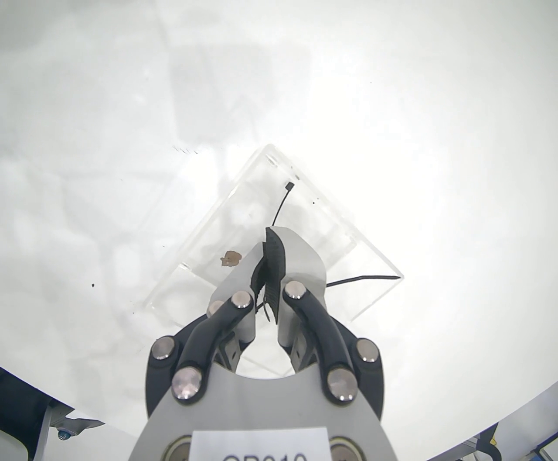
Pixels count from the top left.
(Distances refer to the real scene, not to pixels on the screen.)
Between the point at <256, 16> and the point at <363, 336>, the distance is 23.7 cm.
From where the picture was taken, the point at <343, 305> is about 17.2 cm away.
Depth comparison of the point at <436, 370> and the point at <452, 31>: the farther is the point at <436, 370>.
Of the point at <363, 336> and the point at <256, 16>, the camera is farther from the point at <363, 336>.
